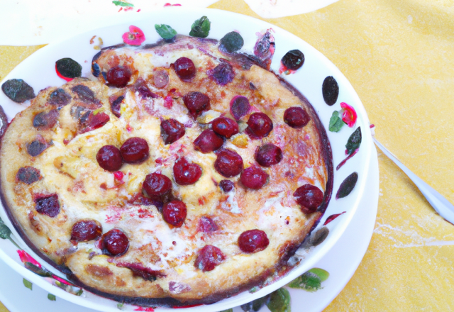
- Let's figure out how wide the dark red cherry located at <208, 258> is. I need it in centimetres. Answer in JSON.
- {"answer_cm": 1.9}
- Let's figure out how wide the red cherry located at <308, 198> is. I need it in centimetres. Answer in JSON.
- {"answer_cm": 1.8}
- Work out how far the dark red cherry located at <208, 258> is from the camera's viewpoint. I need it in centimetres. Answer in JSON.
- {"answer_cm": 30.0}
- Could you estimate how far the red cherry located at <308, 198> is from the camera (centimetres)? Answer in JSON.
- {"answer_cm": 30.6}
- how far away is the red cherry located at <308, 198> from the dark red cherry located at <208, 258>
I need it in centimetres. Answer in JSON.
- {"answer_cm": 7.4}
